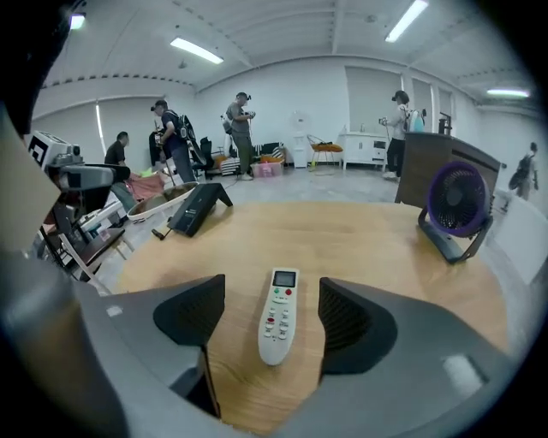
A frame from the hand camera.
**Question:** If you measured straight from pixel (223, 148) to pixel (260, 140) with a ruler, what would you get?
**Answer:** 1.16 m

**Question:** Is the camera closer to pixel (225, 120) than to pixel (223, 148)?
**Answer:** yes

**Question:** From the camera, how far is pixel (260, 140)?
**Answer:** 3.08 m

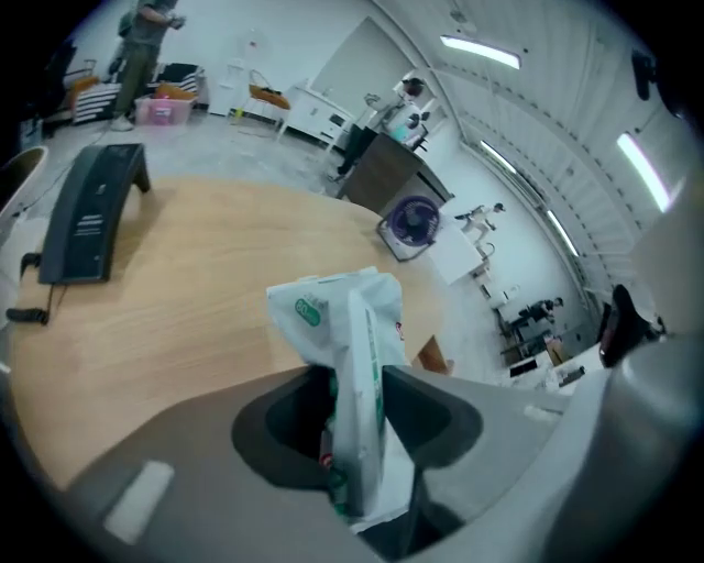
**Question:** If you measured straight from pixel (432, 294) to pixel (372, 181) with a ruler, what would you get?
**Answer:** 0.92 m

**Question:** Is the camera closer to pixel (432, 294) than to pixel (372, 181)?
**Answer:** yes

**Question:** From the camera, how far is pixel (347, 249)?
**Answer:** 0.38 m

